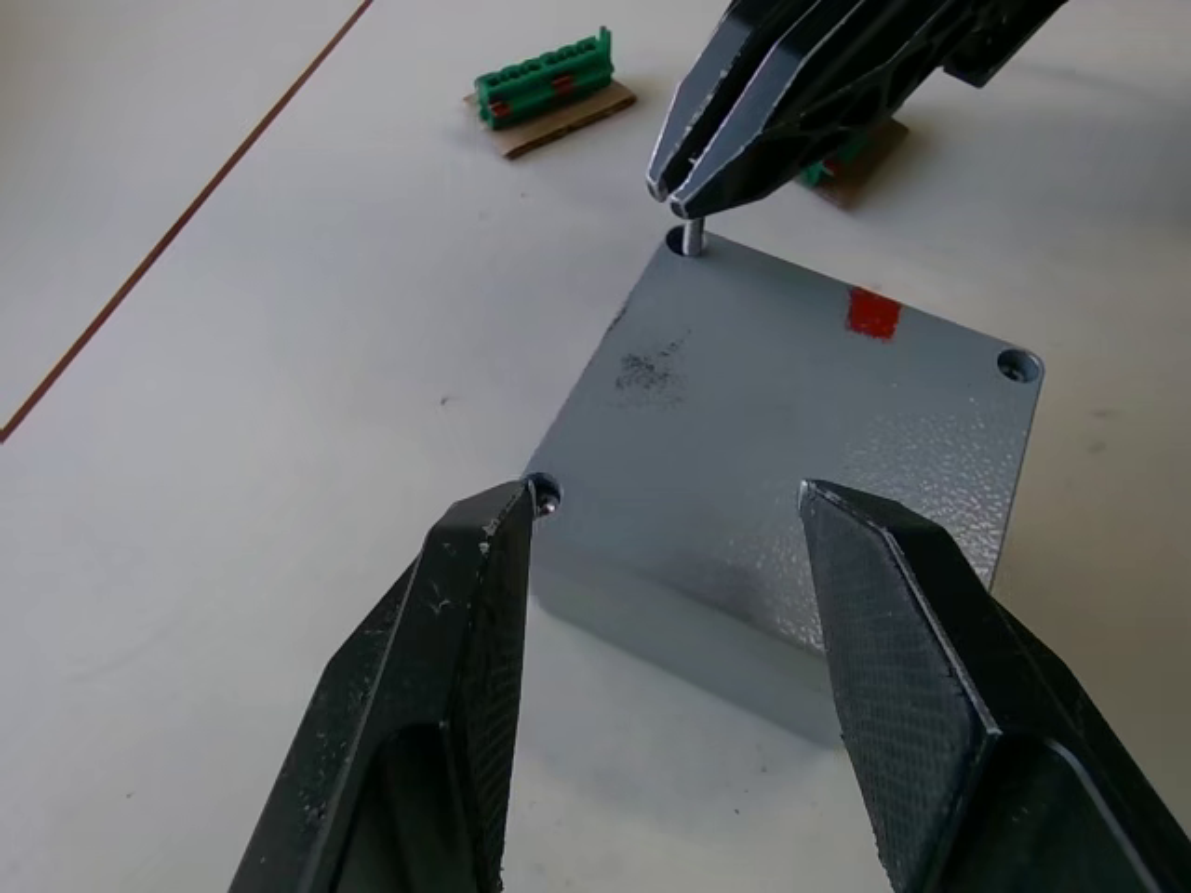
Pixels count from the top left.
the green terminal block located at column 514, row 93 actual length	46 mm
